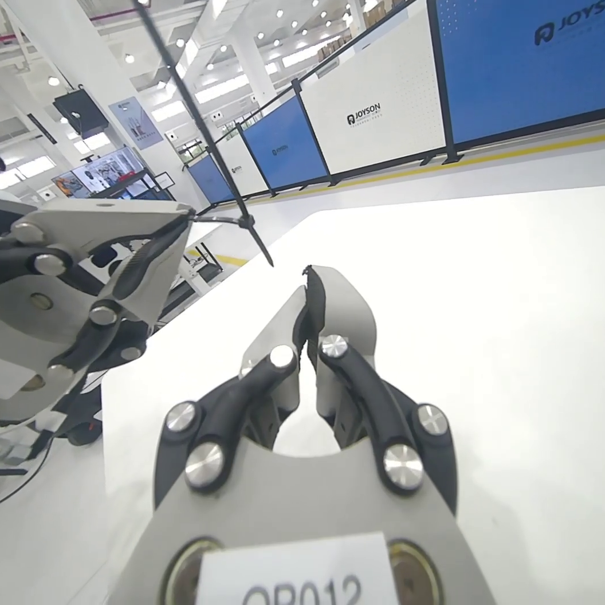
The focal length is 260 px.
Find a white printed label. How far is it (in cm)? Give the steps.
Pixel: (348, 570)
Opposite edges: (201, 568), (391, 568)
Size in pixels = 391 - 201 = 190 px
Real size: about 3.2 cm
Distance = focal length * real size / size in pixels = 260 * 3.2 / 190 = 4.4 cm
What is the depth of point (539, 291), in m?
0.23
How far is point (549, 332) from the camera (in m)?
0.20
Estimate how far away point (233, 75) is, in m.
4.58
